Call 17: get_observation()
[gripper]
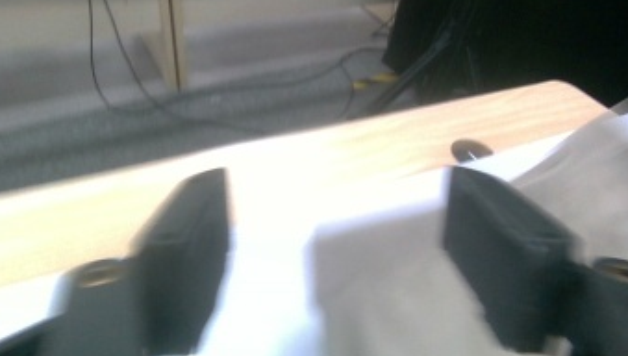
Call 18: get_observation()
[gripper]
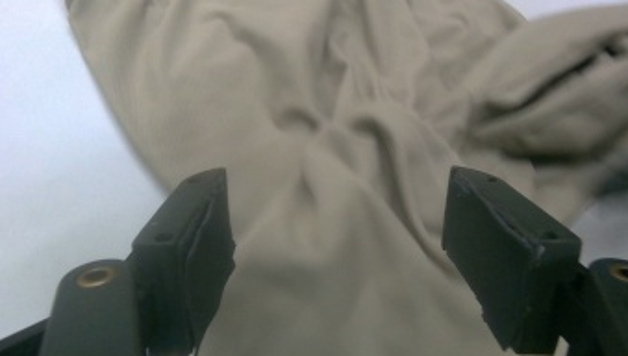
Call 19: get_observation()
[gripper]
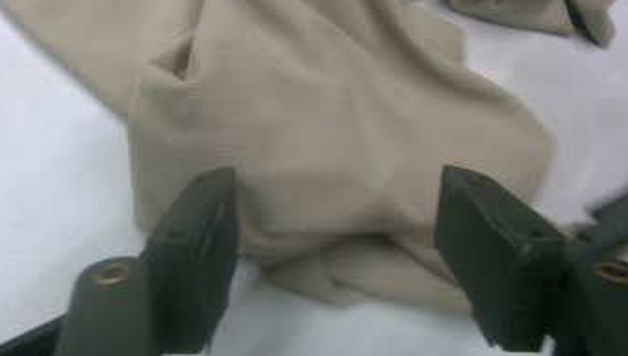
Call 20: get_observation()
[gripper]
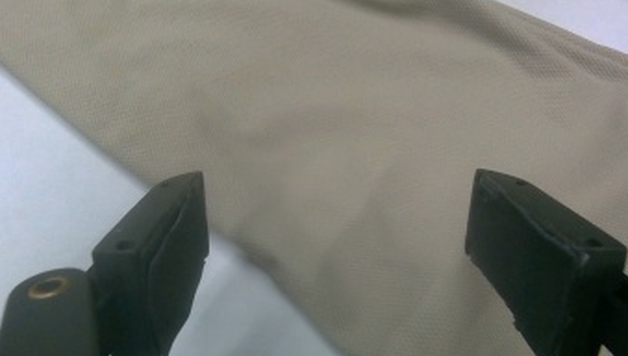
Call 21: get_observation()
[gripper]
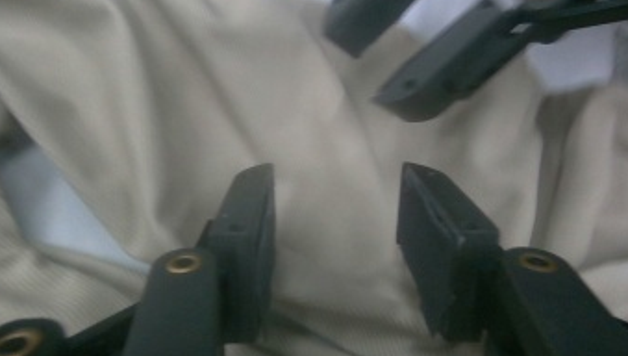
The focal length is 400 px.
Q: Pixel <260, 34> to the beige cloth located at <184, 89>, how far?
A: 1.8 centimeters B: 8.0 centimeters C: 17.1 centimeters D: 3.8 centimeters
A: D
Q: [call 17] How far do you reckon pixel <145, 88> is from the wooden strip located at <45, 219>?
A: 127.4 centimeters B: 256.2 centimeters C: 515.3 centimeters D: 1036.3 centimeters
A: A
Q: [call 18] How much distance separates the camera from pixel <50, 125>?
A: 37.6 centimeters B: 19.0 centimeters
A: B
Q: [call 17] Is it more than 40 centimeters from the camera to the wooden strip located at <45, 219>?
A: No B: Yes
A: A
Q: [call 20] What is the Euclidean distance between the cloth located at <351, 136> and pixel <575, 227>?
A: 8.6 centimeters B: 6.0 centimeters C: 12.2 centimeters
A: A
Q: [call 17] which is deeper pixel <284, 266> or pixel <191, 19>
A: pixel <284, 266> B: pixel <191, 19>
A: B
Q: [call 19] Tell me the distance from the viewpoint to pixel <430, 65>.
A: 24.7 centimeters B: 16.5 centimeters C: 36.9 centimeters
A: B
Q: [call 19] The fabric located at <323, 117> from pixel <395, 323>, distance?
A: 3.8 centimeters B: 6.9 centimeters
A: B
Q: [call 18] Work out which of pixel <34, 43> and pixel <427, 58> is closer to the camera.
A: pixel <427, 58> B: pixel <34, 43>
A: B
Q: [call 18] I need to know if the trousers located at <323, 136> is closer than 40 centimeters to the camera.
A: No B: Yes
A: B
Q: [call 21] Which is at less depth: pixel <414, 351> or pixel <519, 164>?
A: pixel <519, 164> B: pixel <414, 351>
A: B
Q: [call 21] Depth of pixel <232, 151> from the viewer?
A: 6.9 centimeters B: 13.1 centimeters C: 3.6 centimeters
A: B
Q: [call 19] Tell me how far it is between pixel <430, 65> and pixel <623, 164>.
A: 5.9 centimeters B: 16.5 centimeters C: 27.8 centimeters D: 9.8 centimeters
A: D
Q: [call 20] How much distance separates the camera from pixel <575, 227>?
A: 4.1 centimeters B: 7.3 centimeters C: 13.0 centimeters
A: B
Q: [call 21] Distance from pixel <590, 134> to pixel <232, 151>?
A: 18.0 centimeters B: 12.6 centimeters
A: B
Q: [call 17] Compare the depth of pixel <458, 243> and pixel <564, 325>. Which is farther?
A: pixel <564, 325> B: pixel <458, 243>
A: B
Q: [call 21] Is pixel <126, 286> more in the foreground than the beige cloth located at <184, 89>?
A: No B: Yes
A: B
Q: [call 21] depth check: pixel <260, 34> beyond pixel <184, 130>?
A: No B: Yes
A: B
